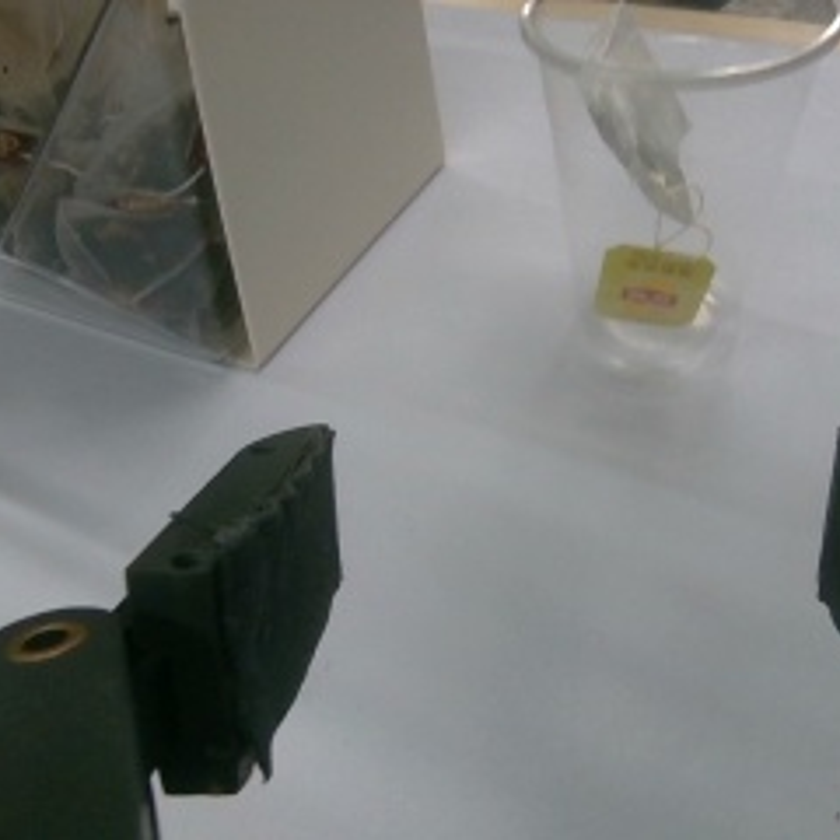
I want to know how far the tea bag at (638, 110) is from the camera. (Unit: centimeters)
15.7
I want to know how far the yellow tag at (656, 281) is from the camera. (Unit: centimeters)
19.6
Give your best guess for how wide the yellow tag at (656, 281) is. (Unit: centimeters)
2.7
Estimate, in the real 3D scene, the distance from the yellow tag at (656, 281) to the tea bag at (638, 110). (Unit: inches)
1.9
